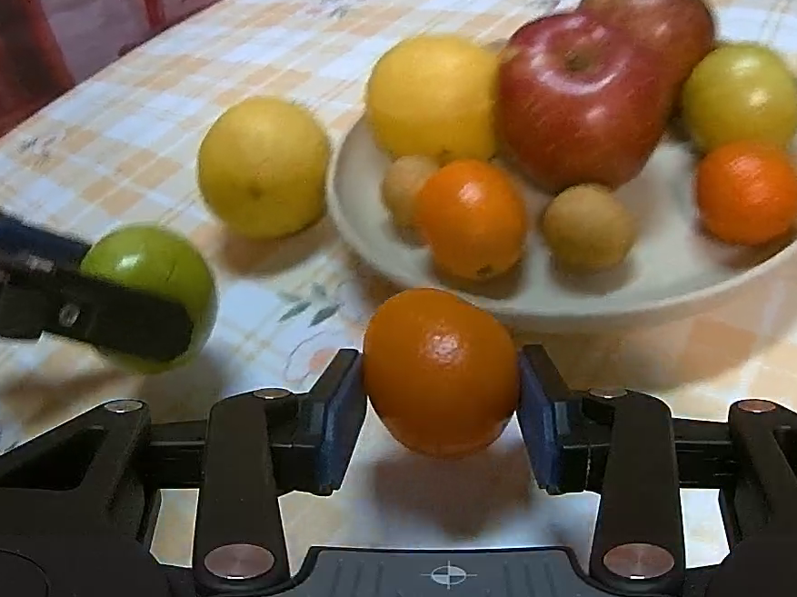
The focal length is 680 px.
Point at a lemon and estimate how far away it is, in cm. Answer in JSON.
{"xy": [267, 153], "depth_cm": 24.4}
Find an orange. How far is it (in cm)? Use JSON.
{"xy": [438, 365], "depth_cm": 12.9}
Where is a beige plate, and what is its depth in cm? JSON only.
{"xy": [676, 272], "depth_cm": 21.1}
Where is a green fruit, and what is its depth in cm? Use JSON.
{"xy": [151, 259], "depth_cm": 18.3}
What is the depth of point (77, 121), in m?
0.44
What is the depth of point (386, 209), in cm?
25.0
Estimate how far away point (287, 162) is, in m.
0.24
